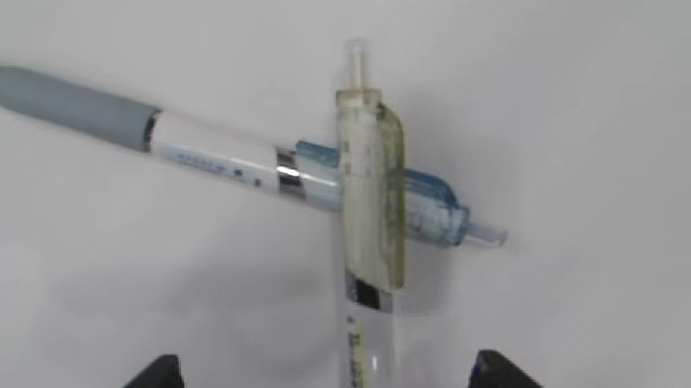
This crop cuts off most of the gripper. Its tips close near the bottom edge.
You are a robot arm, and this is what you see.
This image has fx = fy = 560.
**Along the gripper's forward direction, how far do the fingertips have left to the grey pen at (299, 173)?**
39 millimetres

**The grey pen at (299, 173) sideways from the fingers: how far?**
left by 5 millimetres

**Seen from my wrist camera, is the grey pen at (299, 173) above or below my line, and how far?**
up by 32 millimetres

